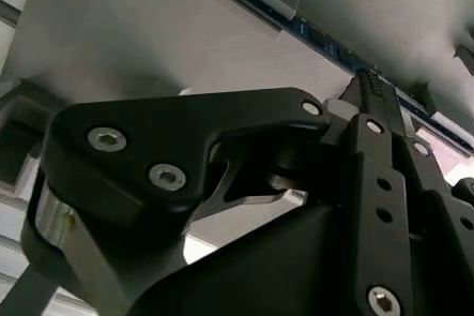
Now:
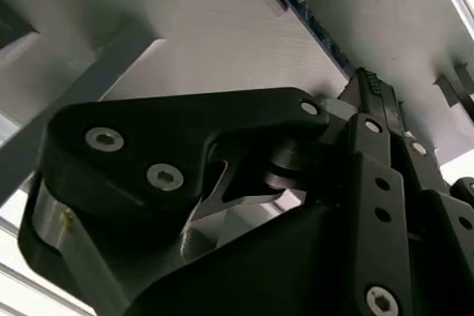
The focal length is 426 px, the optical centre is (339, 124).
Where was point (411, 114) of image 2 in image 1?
[439, 92]
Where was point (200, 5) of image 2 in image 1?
[210, 48]
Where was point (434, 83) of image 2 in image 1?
[455, 55]
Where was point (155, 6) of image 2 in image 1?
[172, 61]
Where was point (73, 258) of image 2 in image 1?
on the gripper
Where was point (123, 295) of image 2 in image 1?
on the gripper
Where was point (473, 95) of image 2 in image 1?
out of view
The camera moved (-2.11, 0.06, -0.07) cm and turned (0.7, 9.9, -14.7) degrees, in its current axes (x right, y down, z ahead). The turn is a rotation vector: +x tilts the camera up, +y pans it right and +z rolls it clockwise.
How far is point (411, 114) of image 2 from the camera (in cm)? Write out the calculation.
Match in image 1: (439, 92)
Lens distortion: small
Without the rotation = (439, 92) rotated by (-0.7, -9.9, 14.7) degrees = (368, 114)
Shift in x = 368 − 411 = -43 px
Pixels from centre = 368 − 339 = 29 px
Depth = (focal length × move right − pixels from centre × move ahead) ÷ shift = (426 × (-2.11) − 29 × (-0.07)) ÷ (-43) = (-898.86 − (-2.03)) ÷ (-43) = -896.83 ÷ (-43) = 20.9 cm
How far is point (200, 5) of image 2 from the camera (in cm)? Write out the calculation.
Match in image 1: (210, 48)
Lens distortion: small
Without the rotation = (210, 48) rotated by (-0.7, -9.9, 14.7) degrees = (151, 7)
Shift in x = 151 − 200 = -49 px
Pixels from centre = 151 − 339 = -188 px
Depth = (focal length × move right − pixels from centre × move ahead) ÷ shift = (426 × (-2.11) − (-188) × (-0.07)) ÷ (-49) = (-898.86 − 13.16) ÷ (-49) = -912.02 ÷ (-49) = 18.6 cm
